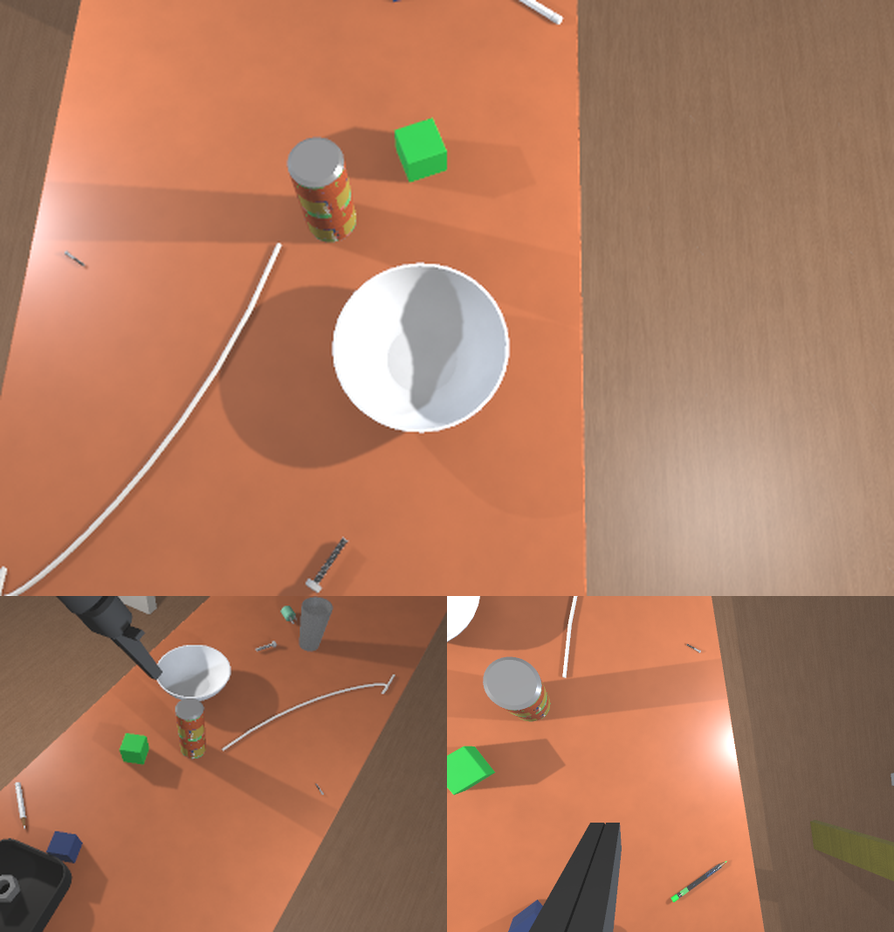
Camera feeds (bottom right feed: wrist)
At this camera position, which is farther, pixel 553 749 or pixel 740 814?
pixel 740 814

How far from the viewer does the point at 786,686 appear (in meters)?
1.58

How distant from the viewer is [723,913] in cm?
53.7

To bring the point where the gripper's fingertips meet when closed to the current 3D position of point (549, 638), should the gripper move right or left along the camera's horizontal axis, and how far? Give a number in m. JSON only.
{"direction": "left", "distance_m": 0.147}

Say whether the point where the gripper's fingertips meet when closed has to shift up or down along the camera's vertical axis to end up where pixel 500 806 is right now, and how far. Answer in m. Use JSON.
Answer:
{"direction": "down", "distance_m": 0.029}

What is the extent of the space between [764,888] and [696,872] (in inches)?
49.83

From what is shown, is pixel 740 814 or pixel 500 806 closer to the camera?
pixel 500 806

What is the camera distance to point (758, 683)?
1.52 m

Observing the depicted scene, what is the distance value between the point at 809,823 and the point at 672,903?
4.601ft

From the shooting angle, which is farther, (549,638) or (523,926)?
(549,638)

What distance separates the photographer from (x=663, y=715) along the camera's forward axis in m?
0.48

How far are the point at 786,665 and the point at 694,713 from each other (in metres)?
1.30

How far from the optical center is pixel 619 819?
46.9 cm

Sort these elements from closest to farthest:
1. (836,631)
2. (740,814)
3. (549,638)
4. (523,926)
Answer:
(523,926) → (549,638) → (740,814) → (836,631)

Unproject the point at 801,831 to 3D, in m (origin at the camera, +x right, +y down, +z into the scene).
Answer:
(0.731, 0.374, 1.651)

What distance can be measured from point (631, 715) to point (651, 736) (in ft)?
0.15

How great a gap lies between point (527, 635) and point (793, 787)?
1.52 meters

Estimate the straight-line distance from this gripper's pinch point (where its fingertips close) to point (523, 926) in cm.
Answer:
36.6

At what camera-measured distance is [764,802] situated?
5.146ft

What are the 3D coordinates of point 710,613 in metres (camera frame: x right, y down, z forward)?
(0.068, -0.255, 0.502)

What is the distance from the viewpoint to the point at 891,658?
5.940ft

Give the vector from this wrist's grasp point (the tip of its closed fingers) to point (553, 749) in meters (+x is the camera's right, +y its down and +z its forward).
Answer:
(-0.145, -0.052, 0.304)

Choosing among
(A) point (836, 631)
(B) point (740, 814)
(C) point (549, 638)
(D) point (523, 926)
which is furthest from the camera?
(A) point (836, 631)

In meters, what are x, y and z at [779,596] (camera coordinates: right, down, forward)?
(0.573, -0.874, 1.541)

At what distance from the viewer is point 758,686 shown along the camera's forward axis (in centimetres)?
152.4

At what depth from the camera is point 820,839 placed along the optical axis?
5.307 ft

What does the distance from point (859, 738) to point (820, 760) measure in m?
0.32
